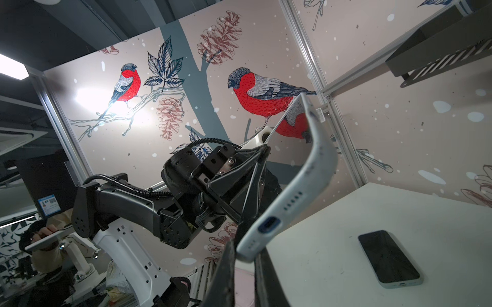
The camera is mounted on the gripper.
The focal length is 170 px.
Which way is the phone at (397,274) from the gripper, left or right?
right
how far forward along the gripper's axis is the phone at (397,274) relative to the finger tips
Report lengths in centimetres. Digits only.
14.9
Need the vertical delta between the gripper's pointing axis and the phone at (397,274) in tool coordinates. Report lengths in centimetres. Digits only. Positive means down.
27.6
